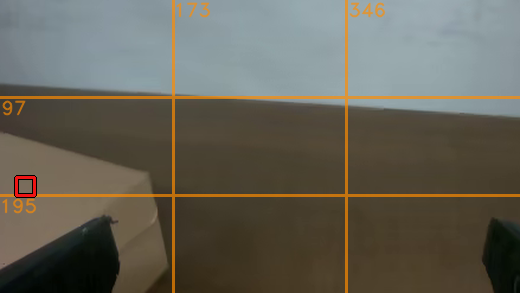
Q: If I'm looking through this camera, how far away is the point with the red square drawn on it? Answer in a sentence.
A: The depth at the point with the red square drawn on it is 28 centimetres.
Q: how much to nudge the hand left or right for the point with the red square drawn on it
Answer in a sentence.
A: The side-to-side move that centers the gripper on the point with the red square drawn on it is 21 centimetres left.
